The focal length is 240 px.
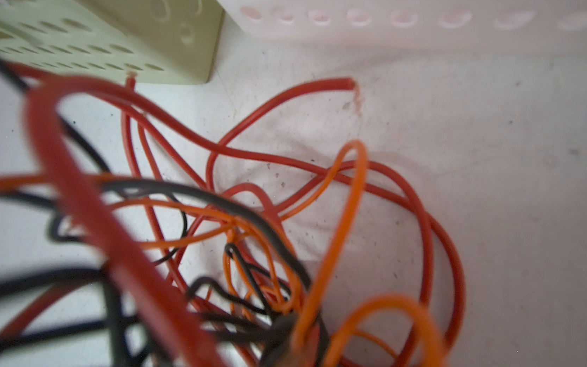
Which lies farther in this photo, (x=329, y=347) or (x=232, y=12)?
(x=232, y=12)

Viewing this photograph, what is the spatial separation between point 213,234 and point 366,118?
0.085m

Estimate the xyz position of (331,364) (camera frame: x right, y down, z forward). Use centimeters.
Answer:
(1.0, 4.4, 6.4)

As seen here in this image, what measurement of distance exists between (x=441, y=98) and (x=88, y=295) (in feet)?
0.697

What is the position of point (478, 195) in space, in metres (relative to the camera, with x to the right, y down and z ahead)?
(0.065, 0.004, 0.083)

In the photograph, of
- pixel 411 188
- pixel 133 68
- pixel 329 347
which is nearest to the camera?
pixel 329 347

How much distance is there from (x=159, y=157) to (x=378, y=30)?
0.126 metres

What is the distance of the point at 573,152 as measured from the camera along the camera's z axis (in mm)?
76

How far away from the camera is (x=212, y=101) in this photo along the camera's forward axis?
0.127m

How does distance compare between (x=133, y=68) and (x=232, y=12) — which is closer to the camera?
(x=232, y=12)

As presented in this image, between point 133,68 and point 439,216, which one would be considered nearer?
point 439,216

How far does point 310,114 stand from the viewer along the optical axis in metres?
0.107

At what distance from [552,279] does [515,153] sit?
0.127 feet

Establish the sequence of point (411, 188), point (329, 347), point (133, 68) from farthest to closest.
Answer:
1. point (133, 68)
2. point (411, 188)
3. point (329, 347)

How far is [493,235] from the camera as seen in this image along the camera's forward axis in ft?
0.266

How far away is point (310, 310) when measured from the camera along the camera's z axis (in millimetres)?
83

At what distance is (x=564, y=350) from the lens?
73 mm

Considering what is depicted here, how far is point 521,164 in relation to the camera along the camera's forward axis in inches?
3.14

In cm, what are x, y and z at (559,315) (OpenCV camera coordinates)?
(8.2, 3.8, 7.4)

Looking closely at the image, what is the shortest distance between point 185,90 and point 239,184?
64 mm

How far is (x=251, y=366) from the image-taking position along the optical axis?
0.100m

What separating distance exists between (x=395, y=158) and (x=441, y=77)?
3.4 centimetres

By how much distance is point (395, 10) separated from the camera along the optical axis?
0.238 feet
